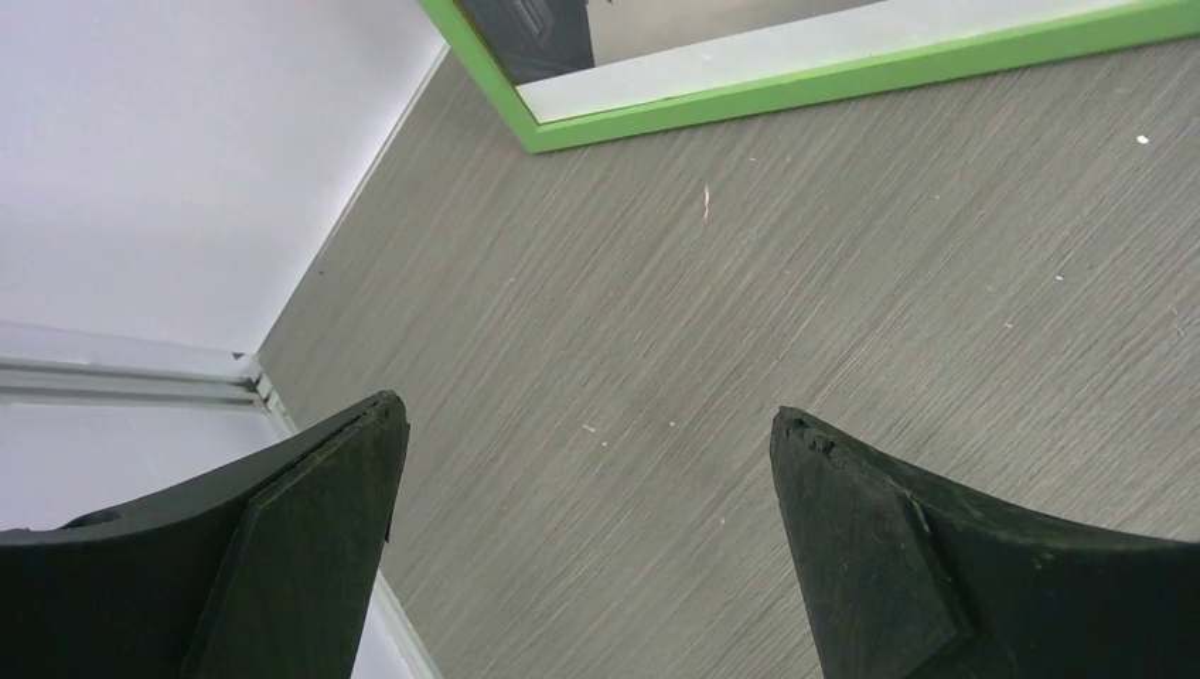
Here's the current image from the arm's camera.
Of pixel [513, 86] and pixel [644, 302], pixel [513, 86] is higher.
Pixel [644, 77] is 4.3 cm above the floor.
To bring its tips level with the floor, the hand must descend 27.1 cm.
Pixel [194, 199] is 12.0 cm above the floor.
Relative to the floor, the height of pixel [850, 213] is 0.0 cm.
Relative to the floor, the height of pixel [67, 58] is 23.7 cm.
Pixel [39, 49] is 25.1 cm above the floor.
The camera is 40.1 cm above the floor.
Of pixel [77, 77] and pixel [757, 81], pixel [77, 77] is higher.
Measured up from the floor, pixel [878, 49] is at 2.1 cm.
